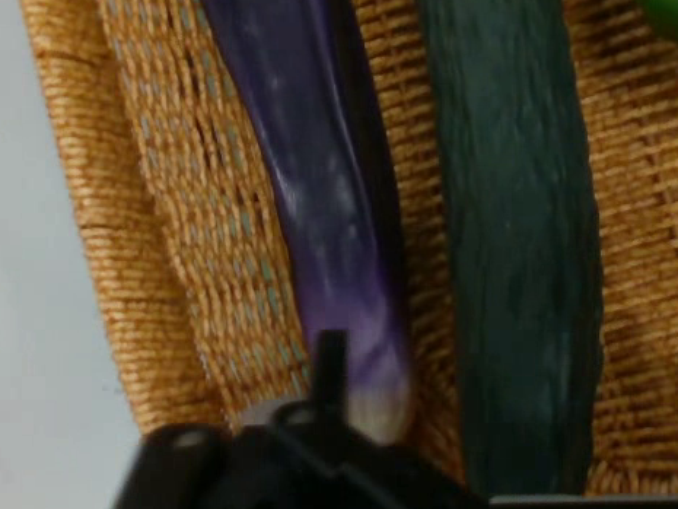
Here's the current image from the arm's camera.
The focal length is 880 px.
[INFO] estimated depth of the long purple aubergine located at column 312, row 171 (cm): 24.1
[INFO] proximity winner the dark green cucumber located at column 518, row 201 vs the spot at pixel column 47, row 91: dark green cucumber located at column 518, row 201
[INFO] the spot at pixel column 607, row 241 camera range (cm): 24.1
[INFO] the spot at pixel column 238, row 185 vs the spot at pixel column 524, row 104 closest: spot at pixel column 524, row 104
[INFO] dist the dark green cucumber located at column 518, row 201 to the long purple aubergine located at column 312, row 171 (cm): 6.8
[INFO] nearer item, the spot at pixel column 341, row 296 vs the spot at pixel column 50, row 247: spot at pixel column 341, row 296
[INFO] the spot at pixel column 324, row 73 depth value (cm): 23.8
